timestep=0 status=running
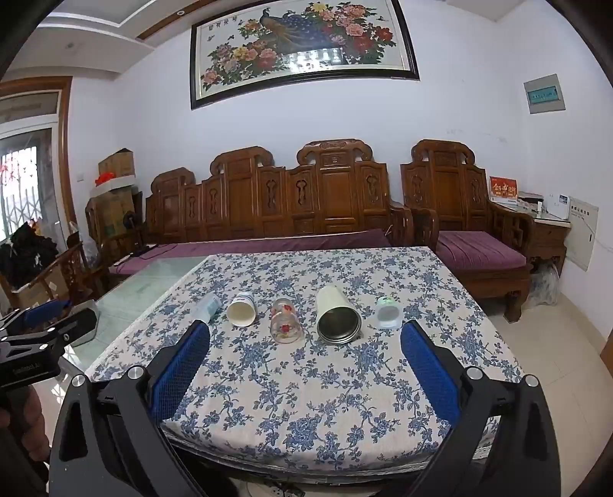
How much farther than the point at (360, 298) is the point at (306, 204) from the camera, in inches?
39

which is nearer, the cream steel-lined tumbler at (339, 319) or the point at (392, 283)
cream steel-lined tumbler at (339, 319)

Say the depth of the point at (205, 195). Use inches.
69

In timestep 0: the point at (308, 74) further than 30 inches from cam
yes

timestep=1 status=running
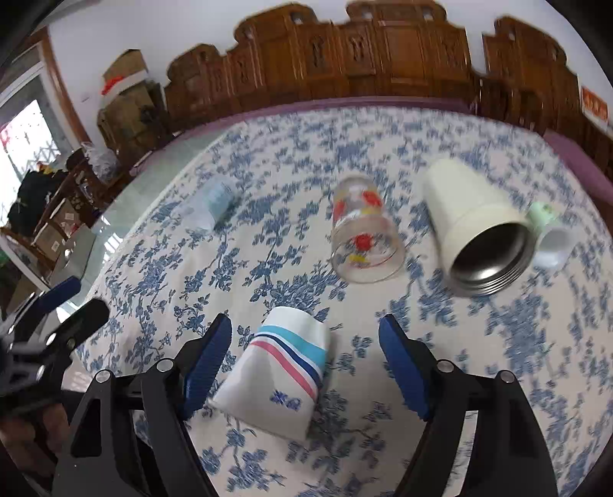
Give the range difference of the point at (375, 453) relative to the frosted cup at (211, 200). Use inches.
-7

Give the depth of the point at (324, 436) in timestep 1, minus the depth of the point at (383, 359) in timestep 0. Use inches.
-11

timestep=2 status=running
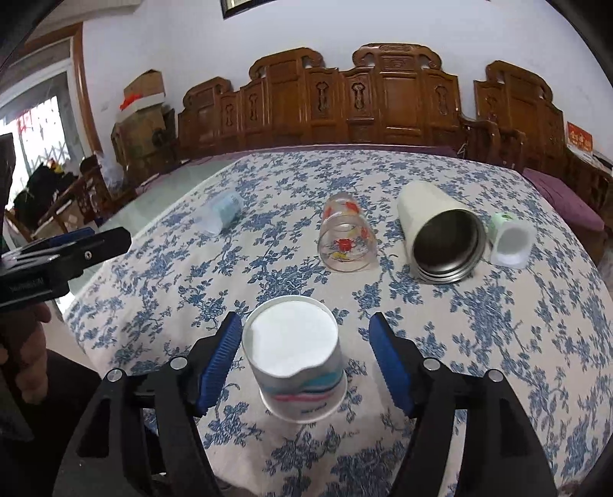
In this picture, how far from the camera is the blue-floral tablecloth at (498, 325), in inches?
7

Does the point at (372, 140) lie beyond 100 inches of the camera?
no

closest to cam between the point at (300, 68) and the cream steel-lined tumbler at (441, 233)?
cream steel-lined tumbler at (441, 233)

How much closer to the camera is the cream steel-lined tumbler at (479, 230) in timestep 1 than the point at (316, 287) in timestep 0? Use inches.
23

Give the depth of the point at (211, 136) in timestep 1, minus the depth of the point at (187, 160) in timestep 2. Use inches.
-38

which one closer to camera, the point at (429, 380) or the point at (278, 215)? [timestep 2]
point at (429, 380)

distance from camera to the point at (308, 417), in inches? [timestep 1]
5

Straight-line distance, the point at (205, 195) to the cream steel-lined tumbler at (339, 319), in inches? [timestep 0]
66

